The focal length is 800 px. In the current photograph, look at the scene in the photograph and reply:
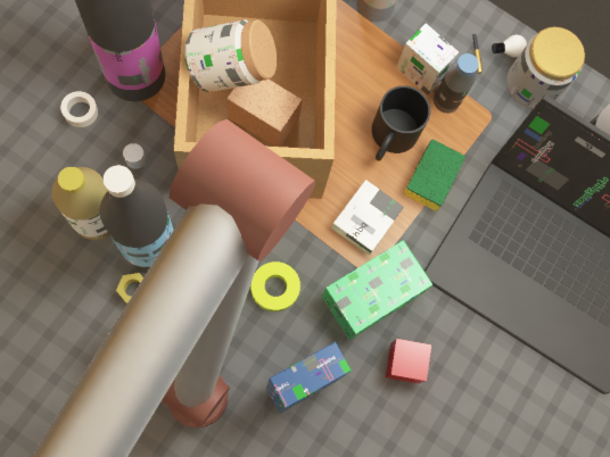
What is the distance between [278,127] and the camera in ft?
3.729

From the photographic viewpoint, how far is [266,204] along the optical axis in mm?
462

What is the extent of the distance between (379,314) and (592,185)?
35.7 cm

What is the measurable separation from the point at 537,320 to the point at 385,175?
0.311 metres

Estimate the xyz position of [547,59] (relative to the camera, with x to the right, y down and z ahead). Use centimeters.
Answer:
(35.5, -24.8, 115.4)

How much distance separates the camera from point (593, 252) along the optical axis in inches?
46.72

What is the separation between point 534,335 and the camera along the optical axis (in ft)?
3.766

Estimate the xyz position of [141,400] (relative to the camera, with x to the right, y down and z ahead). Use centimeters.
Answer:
(-9.1, 9.6, 45.6)

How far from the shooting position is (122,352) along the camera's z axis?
455 mm

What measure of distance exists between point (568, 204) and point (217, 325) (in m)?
0.707

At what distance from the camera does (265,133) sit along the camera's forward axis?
46.32 inches

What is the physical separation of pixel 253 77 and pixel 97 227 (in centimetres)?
29.5

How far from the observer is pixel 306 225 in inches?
46.37

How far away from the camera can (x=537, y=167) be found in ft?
3.793

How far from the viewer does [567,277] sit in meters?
1.173

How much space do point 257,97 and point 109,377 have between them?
74.6 cm

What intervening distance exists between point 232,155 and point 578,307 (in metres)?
0.841

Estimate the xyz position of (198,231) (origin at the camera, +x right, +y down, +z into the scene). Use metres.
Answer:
(-0.061, 0.002, 0.467)
